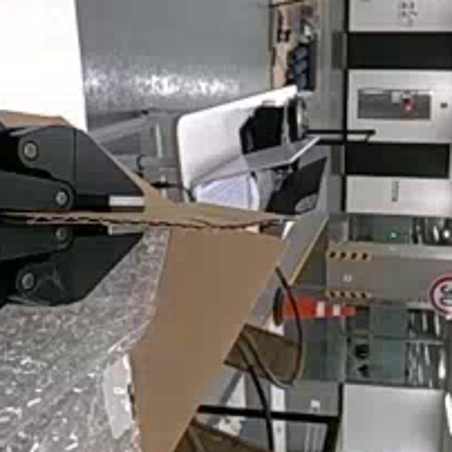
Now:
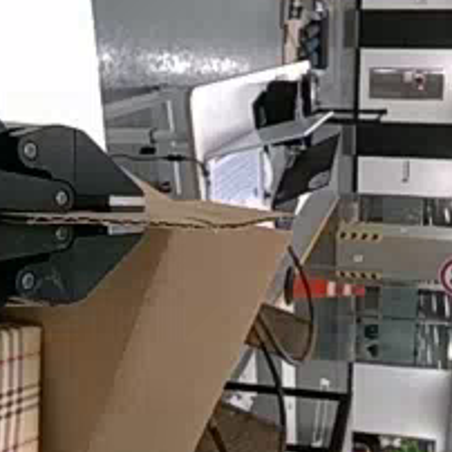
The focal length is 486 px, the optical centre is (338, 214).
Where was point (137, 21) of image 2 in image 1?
[126, 46]
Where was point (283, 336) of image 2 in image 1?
[272, 359]
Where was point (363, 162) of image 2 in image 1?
[352, 182]
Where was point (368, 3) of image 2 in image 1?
[355, 26]
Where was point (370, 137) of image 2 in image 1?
[359, 157]
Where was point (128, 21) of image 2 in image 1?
[117, 46]
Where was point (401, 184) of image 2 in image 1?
[391, 203]
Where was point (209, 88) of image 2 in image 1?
[197, 114]
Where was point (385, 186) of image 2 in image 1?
[375, 206]
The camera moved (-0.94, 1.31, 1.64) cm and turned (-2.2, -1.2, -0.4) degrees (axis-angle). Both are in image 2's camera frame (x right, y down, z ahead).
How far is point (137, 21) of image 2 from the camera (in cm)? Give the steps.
In image 1: (126, 46)
Lens distortion: small
Without the rotation = (126, 46) rotated by (2.2, 1.2, 0.4) degrees = (136, 25)
Shift in y = 25 - 21 = 4 px, too small to triangulate
Depth ≈ 221.3 cm
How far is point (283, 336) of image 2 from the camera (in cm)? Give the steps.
In image 1: (272, 359)
Lens distortion: small
Without the rotation = (272, 359) rotated by (2.2, 1.2, 0.4) degrees = (282, 338)
Shift in y = 338 - 336 = 2 px, too small to triangulate
Depth ≈ 222.8 cm
